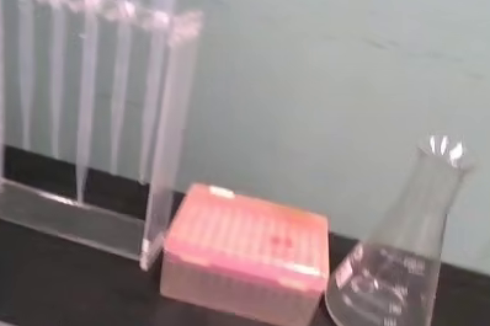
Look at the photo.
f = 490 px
Q1. please estimate depth for the pink tip box at (x=245, y=256)
1) 11.8 centimeters
2) 33.1 centimeters
3) 19.8 centimeters
A1. 2)

Q2. Can the hand, opened 20 centimeters, get around the pink tip box at (x=245, y=256)?
1) No
2) Yes
A2. 2)

Q3. How far off is the conical flask at (x=397, y=270) from whoever took this picture?
1) 33.2 centimeters
2) 47.8 centimeters
A3. 1)

